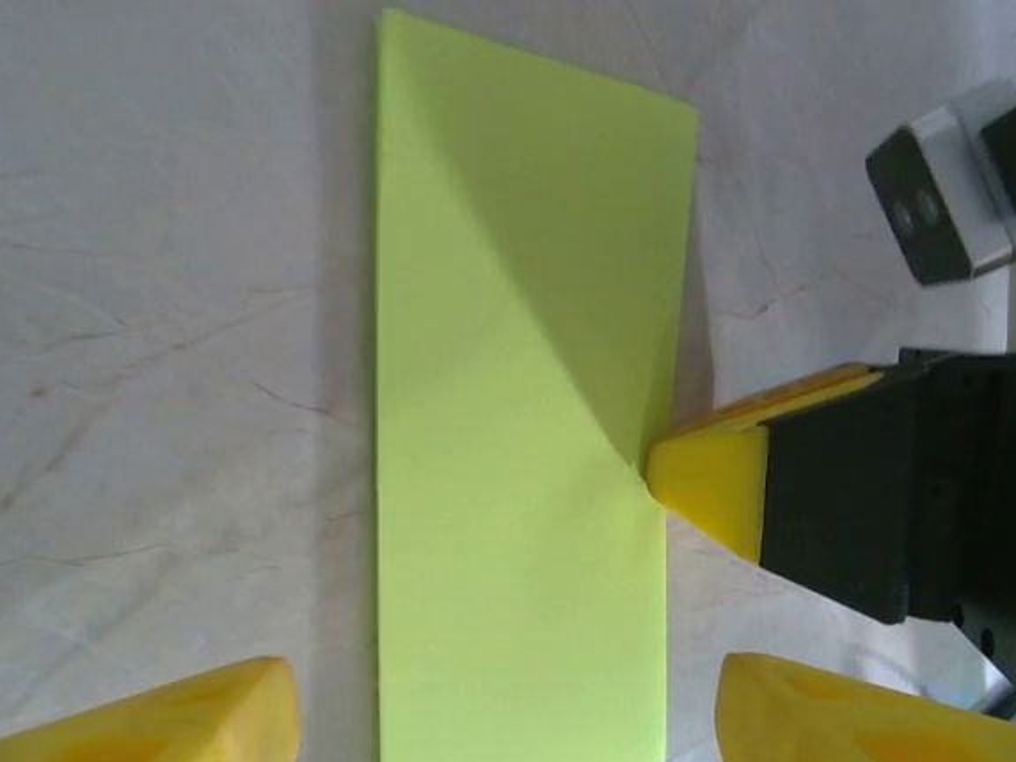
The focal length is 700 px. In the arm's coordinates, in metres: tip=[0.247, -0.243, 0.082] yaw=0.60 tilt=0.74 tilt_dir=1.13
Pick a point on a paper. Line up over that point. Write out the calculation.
Paper: at (535, 176)
Where the gripper would land: (310, 577)
Offset right in the picture ≈ 0.057 m
Offset up in the picture ≈ 0.086 m
Picture right, in the arm's axes = (cos(yaw), sin(yaw)) = (cos(0.60), sin(0.60)) = (0.825, 0.565)
Picture up, in the arm's axes = (-sin(yaw), cos(yaw)) = (-0.565, 0.825)
Move = offset right × picture right + offset up × picture up = 0.057 × (0.825, 0.565) + 0.086 × (-0.565, 0.825) = (-0.002, 0.103) m
Target = tip + move = (0.247, -0.243) + (-0.002, 0.103) = (0.245, -0.140) m
Length of the move = √((-0.002)² + 0.103²) = 0.103 m
Lined up before the move (within 0.02 m)? 0.103 ≥ 0.02, so no
